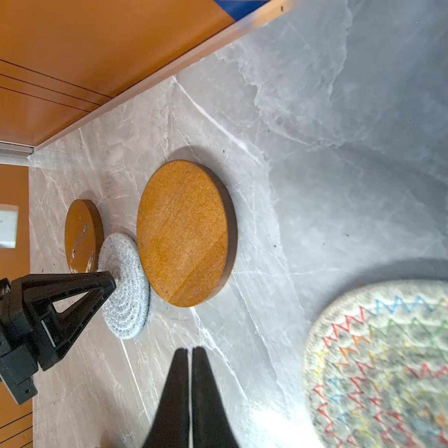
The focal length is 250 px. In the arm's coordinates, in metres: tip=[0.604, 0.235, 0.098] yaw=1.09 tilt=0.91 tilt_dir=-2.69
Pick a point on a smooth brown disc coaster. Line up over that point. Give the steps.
Smooth brown disc coaster: at (186, 232)
Going straight down, the gripper lands at: (284, 310)
Gap right in the picture ≈ -0.073 m
Gap up in the picture ≈ 0.042 m
Picture right, in the arm's axes = (cos(yaw), sin(yaw)) = (cos(1.09), sin(1.09)) = (0.462, 0.887)
Picture up, in the arm's axes = (-sin(yaw), cos(yaw)) = (-0.887, 0.462)
Move = gap right · picture right + gap up · picture up = -0.073 · (0.462, 0.887) + 0.042 · (-0.887, 0.462) = (-0.071, -0.045) m
New position = tip + move = (0.604, 0.235) + (-0.071, -0.045) = (0.533, 0.190) m
Distance to move = √((-0.071)² + (-0.045)²) = 0.084 m
Already lined up (within 0.02 m)? 0.084 ≥ 0.02, so no
